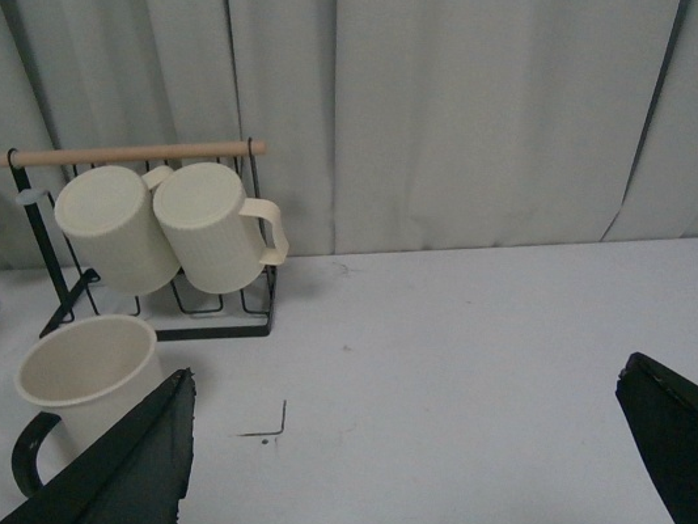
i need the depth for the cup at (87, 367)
40.6 centimeters.

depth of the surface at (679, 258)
63.8 centimeters.

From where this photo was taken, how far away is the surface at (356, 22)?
47.4 centimeters.

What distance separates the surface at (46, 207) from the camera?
53.6 centimeters.

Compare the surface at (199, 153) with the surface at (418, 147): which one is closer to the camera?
The surface at (199, 153).

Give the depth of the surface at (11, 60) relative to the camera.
47.9 centimeters.

